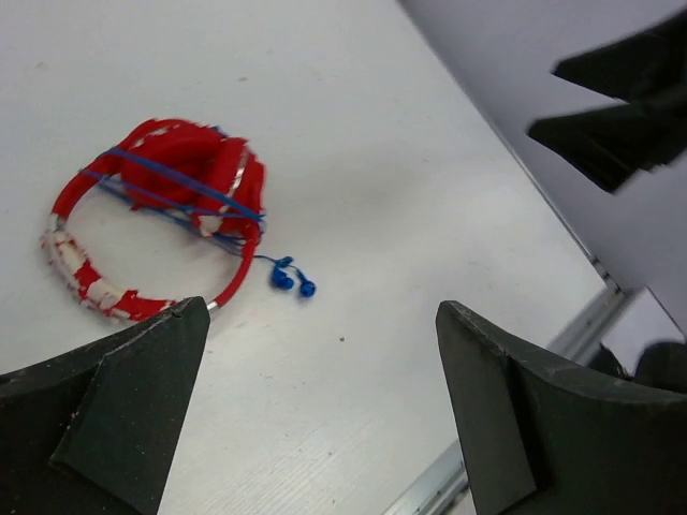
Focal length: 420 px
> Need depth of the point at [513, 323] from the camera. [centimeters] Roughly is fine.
53 cm
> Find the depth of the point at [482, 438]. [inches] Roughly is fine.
4 in
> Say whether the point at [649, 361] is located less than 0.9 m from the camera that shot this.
Yes
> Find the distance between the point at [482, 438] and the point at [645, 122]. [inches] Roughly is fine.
11 in
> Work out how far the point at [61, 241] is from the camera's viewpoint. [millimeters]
347 mm
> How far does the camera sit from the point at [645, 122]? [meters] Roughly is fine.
0.27 m
